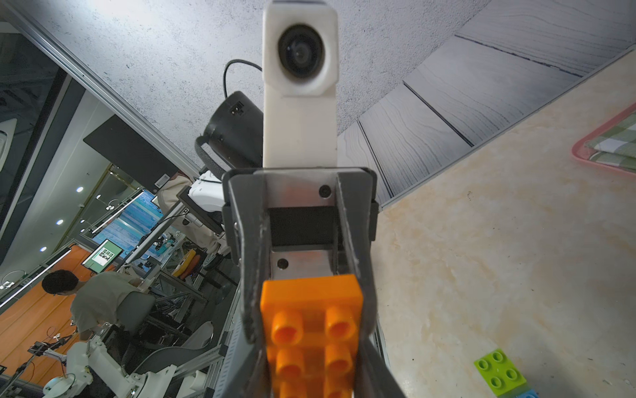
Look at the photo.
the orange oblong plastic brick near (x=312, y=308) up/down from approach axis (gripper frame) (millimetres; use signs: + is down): -35
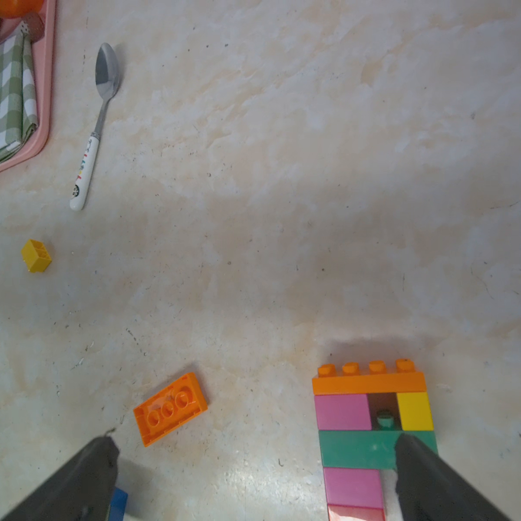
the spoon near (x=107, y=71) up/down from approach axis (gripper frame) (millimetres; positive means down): -134
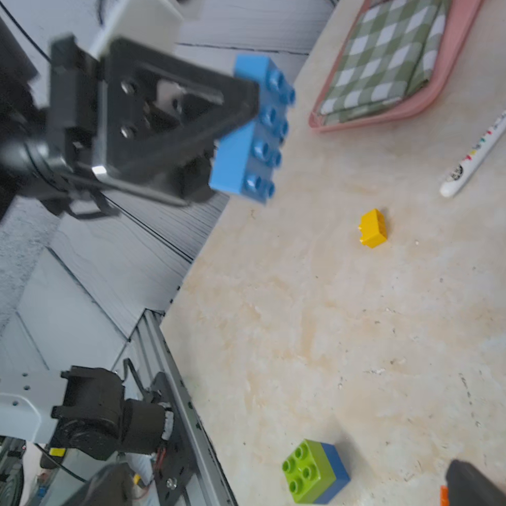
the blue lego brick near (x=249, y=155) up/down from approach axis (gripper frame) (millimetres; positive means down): -58
